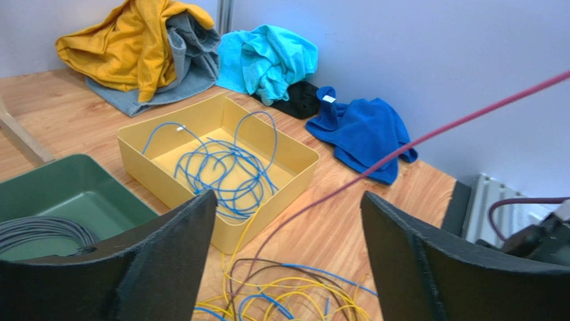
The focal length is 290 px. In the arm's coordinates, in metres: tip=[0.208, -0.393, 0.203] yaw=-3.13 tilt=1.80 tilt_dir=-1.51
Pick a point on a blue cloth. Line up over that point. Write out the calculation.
Blue cloth: pixel (364, 133)
Going straight down, the gripper lands: below the picture
Offset right in the picture ≈ 0.165 m
Offset up in the picture ≈ 0.338 m
Picture right, in the arm's axes = (cos(yaw), sin(yaw)) = (cos(-3.13), sin(-3.13)) = (-1.000, -0.012)
Picture up, in the arm's axes = (-sin(yaw), cos(yaw)) = (0.012, -1.000)
Move = offset right × picture right + offset up × picture up = 0.165 × (-1.000, -0.012) + 0.338 × (0.012, -1.000) = (-0.161, -0.340) m
New position = tip + move = (0.208, -0.393) + (-0.161, -0.340) = (0.047, -0.733) m
Distance to move = √((-0.161)² + (-0.340)²) = 0.376 m
Lined up before moving (within 0.02 m)? 0.376 ≥ 0.02, so no
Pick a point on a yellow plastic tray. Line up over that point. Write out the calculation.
Yellow plastic tray: pixel (157, 179)
Going straight down, the gripper lands: below the picture
Offset right in the picture ≈ -0.128 m
Offset up in the picture ≈ 0.149 m
Picture right, in the arm's axes = (cos(yaw), sin(yaw)) = (cos(-3.13), sin(-3.13)) = (-1.000, -0.012)
Picture up, in the arm's axes = (-sin(yaw), cos(yaw)) = (0.012, -1.000)
Move = offset right × picture right + offset up × picture up = -0.128 × (-1.000, -0.012) + 0.149 × (0.012, -1.000) = (0.130, -0.147) m
New position = tip + move = (0.208, -0.393) + (0.130, -0.147) = (0.338, -0.540) m
Distance to move = √(0.130² + (-0.147)²) = 0.196 m
Lined up before moving (within 0.02 m)? 0.196 ≥ 0.02, so no
